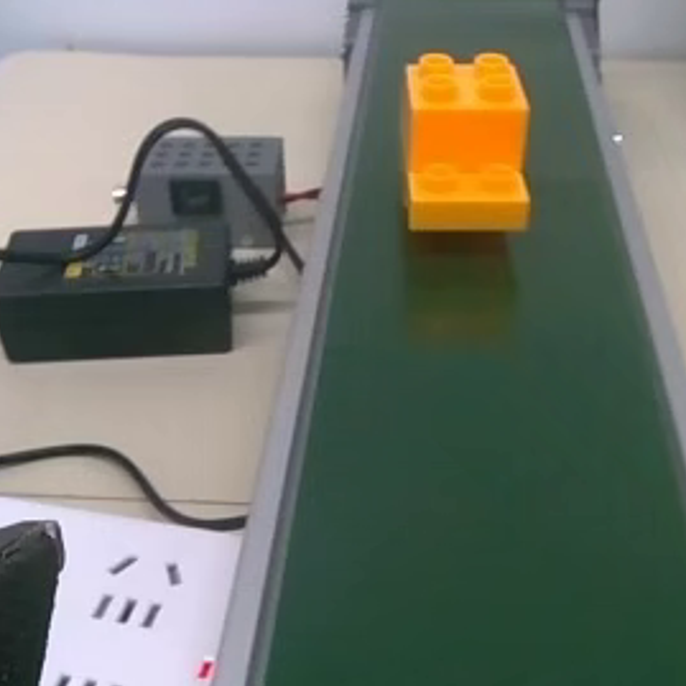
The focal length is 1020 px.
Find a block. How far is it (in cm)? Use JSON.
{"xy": [447, 200], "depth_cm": 28.5}
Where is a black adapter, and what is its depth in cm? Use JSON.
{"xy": [154, 297], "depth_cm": 37.1}
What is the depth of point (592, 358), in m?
0.253
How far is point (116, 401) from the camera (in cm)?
36.5
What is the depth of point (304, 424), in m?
0.233
